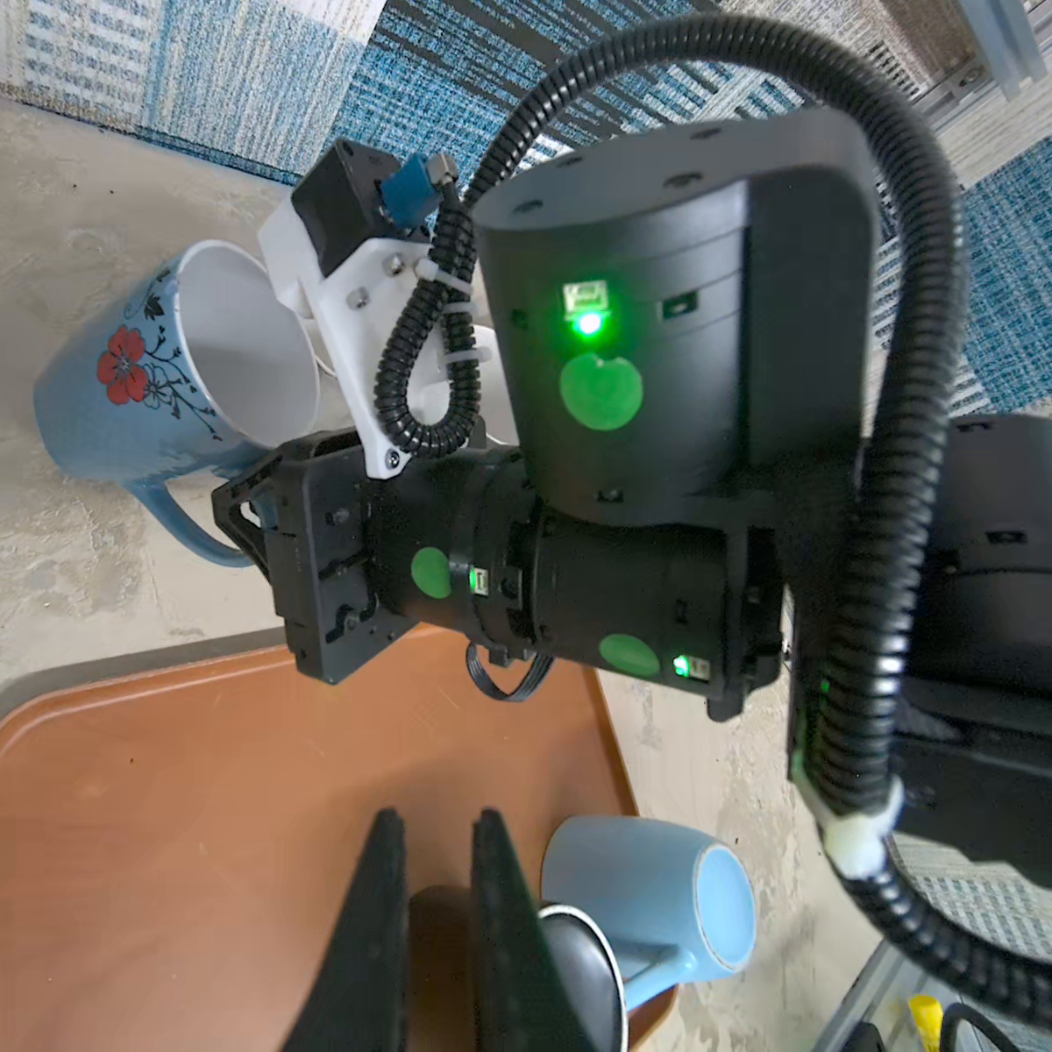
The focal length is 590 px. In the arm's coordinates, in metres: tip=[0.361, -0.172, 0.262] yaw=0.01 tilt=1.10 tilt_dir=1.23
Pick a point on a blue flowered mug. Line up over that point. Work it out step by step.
Blue flowered mug: pixel (144, 401)
Going straight down, the gripper lands at: (157, 867)
Gap right in the picture: about -0.059 m
Gap up in the picture: about 0.137 m
Picture right, in the arm's axes = (cos(yaw), sin(yaw)) = (cos(0.01), sin(0.01)) = (1.000, 0.010)
Picture up, in the arm's axes = (-sin(yaw), cos(yaw)) = (-0.010, 1.000)
Move = gap right * picture right + gap up * picture up = -0.059 * (1.000, 0.010) + 0.137 * (-0.010, 1.000) = (-0.060, 0.136) m
Goal = tip + move = (0.361, -0.172) + (-0.060, 0.136) = (0.301, -0.036) m
Distance to move = sqrt((-0.060)^2 + 0.136^2) = 0.149 m
Already lined up (within 0.02 m)? 0.149 >= 0.02, so no
